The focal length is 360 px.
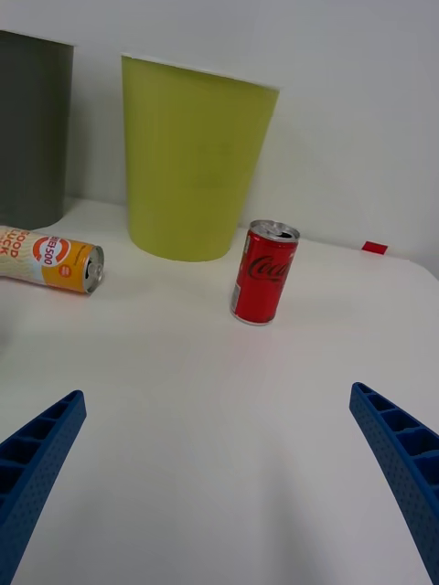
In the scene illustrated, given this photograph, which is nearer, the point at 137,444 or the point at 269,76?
the point at 137,444

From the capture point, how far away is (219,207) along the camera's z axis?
1.526 ft

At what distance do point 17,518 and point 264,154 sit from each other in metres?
0.585

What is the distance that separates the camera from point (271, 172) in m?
0.600

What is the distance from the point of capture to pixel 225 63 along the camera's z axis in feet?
1.701

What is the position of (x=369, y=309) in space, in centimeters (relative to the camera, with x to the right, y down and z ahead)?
(20.0, 2.1, 47.4)

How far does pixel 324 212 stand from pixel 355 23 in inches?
10.66

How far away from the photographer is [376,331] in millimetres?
430

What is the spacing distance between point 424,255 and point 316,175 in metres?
0.265

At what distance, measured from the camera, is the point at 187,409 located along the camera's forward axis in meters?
0.281

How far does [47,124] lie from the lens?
441mm

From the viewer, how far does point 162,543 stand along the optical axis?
0.199 meters

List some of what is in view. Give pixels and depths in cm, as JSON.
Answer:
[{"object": "red can", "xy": [263, 272], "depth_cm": 35.7}]

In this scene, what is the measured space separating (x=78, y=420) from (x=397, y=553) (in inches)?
8.41

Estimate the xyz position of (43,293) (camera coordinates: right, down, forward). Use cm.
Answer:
(-18.3, 0.1, 37.4)

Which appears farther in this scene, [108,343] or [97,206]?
[97,206]

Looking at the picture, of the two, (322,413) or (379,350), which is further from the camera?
(379,350)

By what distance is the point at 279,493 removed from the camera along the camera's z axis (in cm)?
23.7
